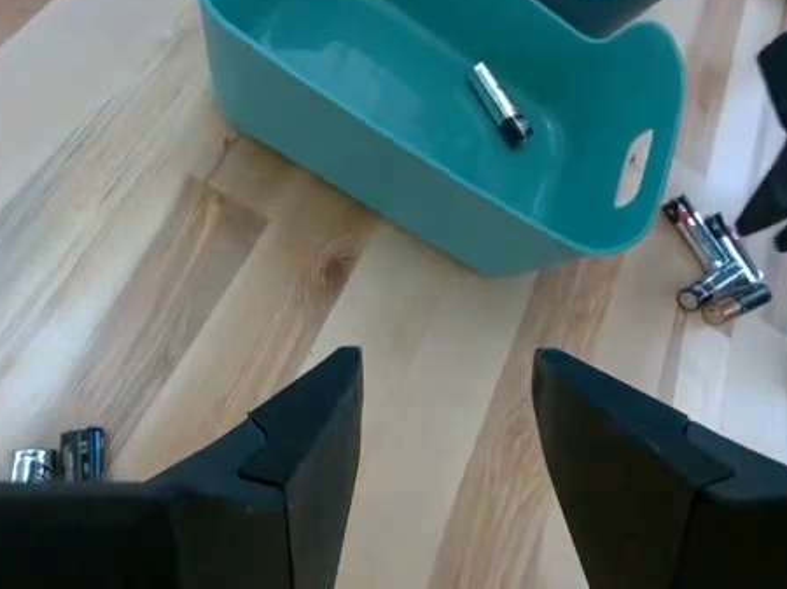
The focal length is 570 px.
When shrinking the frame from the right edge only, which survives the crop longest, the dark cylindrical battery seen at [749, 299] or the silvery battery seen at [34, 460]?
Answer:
The silvery battery.
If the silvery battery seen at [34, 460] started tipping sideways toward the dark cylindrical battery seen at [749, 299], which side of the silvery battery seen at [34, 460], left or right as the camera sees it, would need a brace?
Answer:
Right.
